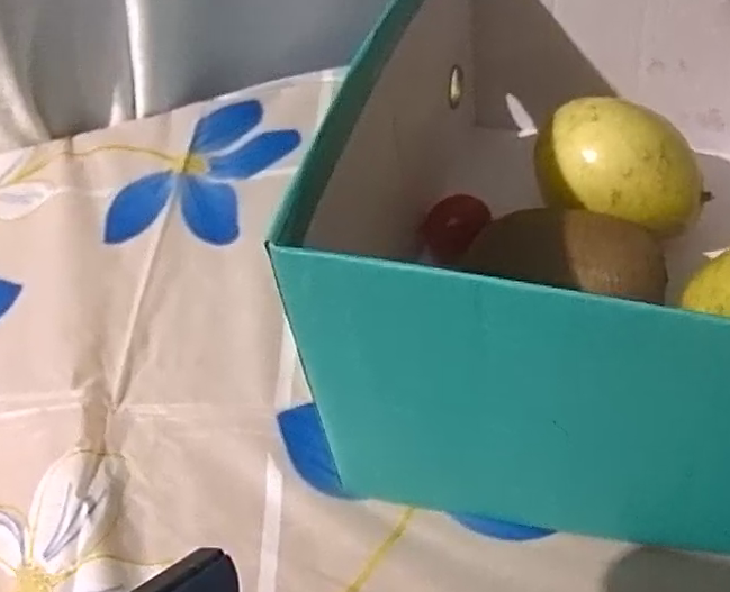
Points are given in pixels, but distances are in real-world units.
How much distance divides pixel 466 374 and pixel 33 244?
261 mm

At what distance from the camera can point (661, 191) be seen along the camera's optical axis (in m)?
0.286

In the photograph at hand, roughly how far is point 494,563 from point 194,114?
0.288m

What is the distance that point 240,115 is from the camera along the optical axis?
1.393 feet

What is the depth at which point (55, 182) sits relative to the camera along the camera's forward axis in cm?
41.1

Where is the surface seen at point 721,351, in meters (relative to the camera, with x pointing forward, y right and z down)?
(0.167, 0.075, 0.011)

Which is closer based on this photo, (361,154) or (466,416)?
(466,416)

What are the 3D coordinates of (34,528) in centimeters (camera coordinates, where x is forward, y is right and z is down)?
(27.3, -11.9, 7.9)

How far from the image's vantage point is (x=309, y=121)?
0.413 meters

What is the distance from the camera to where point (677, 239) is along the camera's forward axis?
0.325m

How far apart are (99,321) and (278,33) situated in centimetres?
18.4

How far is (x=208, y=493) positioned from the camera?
0.276m

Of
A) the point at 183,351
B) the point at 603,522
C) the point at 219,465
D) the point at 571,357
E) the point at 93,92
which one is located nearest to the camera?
the point at 571,357

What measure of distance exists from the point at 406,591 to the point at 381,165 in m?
0.135

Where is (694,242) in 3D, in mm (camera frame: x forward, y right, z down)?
(324, 133, -23)

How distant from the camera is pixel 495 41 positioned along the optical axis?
1.171 ft

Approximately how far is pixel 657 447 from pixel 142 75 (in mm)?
329

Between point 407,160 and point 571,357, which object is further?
point 407,160

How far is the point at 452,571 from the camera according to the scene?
0.805 feet

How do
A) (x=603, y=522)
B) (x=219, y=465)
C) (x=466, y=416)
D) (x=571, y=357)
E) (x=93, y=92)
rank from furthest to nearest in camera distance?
(x=93, y=92), (x=219, y=465), (x=603, y=522), (x=466, y=416), (x=571, y=357)

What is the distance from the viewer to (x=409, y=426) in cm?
22.6

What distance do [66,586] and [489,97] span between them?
0.274 m

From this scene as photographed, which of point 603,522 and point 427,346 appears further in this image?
point 603,522
